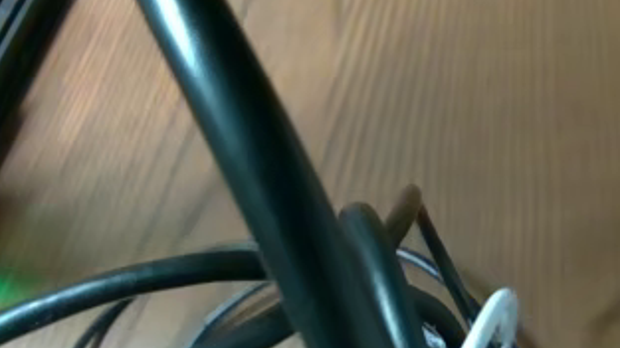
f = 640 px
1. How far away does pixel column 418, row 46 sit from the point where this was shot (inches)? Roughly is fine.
~13in
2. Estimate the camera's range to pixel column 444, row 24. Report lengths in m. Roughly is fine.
~0.33m
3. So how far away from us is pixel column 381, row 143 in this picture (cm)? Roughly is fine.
~30cm
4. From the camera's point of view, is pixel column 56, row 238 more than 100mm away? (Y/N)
Y
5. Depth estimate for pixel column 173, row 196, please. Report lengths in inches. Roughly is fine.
~13in
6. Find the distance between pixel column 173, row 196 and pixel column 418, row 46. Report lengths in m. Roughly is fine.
~0.14m
